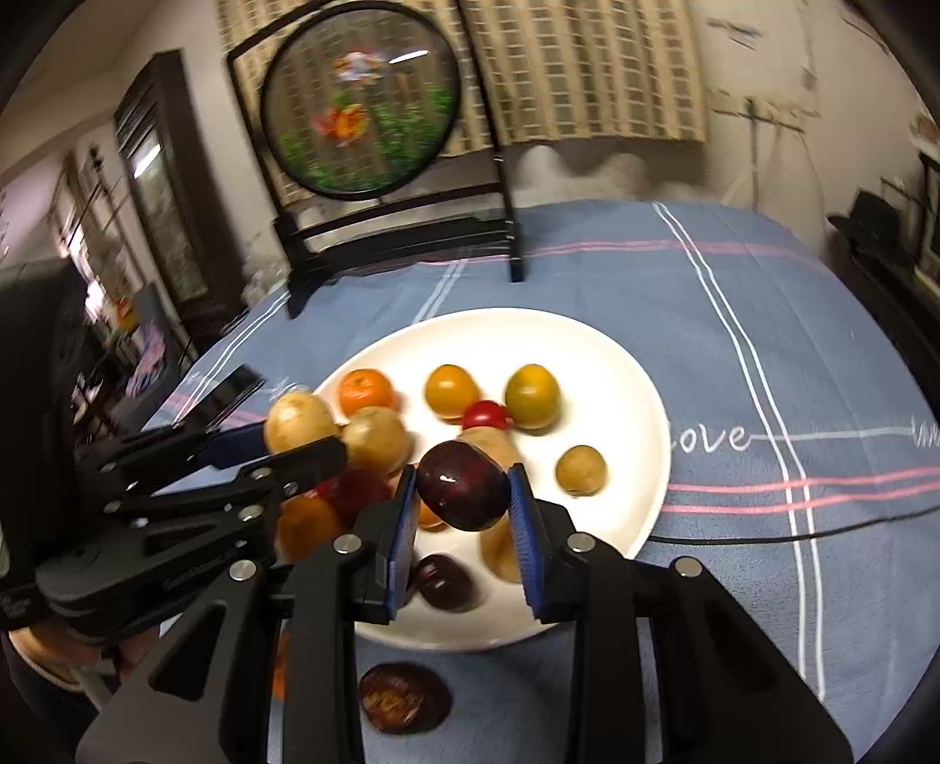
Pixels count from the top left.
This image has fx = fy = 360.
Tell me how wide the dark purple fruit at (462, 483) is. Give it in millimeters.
It's about 30 millimeters across.
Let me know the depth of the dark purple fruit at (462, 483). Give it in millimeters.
The camera is 99 millimeters from the dark purple fruit at (462, 483).
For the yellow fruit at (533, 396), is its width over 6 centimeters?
Nope.
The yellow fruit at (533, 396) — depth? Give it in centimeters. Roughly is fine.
The yellow fruit at (533, 396) sits about 21 centimeters away.
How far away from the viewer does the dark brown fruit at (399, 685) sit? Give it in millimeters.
The dark brown fruit at (399, 685) sits about 117 millimeters away.
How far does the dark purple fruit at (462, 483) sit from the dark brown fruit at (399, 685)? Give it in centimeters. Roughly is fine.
Best guess: 11 centimeters.
